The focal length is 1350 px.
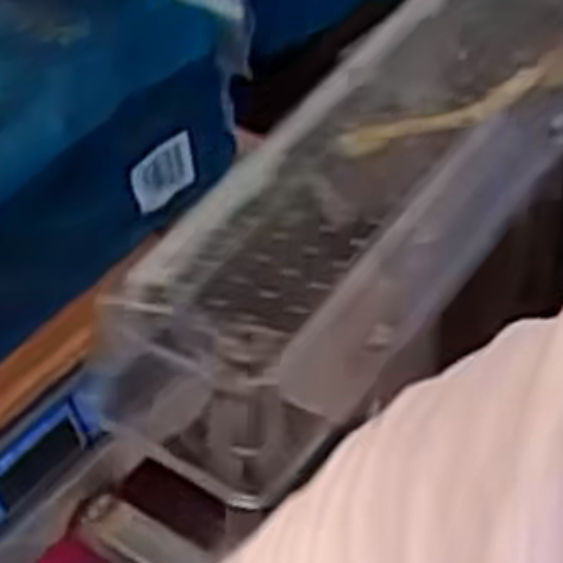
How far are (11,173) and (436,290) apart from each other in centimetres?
37.1

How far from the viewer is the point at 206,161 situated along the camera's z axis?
3.051ft

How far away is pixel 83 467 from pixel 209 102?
0.257 meters

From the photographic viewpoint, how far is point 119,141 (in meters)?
0.834

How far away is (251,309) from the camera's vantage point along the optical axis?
0.409 m

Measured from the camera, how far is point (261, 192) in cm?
45.0

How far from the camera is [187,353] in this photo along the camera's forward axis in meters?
0.403

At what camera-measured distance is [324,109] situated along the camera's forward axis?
475mm

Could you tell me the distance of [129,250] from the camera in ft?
2.884

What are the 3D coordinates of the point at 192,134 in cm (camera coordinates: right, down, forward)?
(-5.9, -9.6, 89.5)

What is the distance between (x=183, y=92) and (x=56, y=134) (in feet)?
0.312

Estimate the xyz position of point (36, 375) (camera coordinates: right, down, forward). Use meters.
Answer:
(-0.148, 0.057, 0.810)

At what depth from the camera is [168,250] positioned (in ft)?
1.392

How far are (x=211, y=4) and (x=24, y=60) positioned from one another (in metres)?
0.131

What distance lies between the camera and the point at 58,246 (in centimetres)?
82.5

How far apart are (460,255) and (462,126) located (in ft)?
0.155

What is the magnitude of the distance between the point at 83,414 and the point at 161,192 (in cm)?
15.5

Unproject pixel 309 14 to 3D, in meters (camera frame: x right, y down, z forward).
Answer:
(0.020, -0.188, 0.963)
